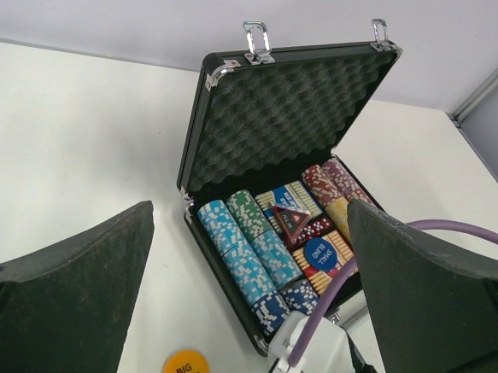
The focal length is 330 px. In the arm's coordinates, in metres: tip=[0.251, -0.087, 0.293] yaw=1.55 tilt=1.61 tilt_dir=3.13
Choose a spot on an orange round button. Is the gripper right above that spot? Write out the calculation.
Orange round button: pixel (187, 360)
Going straight down, the gripper lands at: (173, 356)
Gap right in the image ~ 0.014 m
Gap up in the image ~ -0.003 m
Image right, in the arm's axes = (cos(yaw), sin(yaw)) = (cos(1.55), sin(1.55)) = (0.021, 1.000)
Image up, in the arm's axes = (-sin(yaw), cos(yaw)) = (-1.000, 0.021)
Move = gap right * image right + gap up * image up = 0.014 * (0.021, 1.000) + (-0.003) * (-1.000, 0.021) = (0.003, 0.014) m
Target = tip + move = (0.251, -0.087) + (0.003, 0.014) = (0.254, -0.073) m
Length of the move = sqrt(0.003**2 + 0.014**2) = 0.014 m
Lined up (within 0.02 m)? 0.014 < 0.02, so yes
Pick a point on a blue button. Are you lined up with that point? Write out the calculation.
Blue button: pixel (320, 253)
Going straight down, the gripper lands at: (173, 356)
Gap right in the image ~ 0.174 m
Gap up in the image ~ 0.130 m
Image right, in the arm's axes = (cos(yaw), sin(yaw)) = (cos(1.55), sin(1.55)) = (0.021, 1.000)
Image up, in the arm's axes = (-sin(yaw), cos(yaw)) = (-1.000, 0.021)
Move = gap right * image right + gap up * image up = 0.174 * (0.021, 1.000) + 0.130 * (-1.000, 0.021) = (-0.126, 0.177) m
Target = tip + move = (0.251, -0.087) + (-0.126, 0.177) = (0.125, 0.090) m
Length of the move = sqrt((-0.126)**2 + 0.177**2) = 0.217 m
Lined up (within 0.02 m)? 0.217 >= 0.02, so no
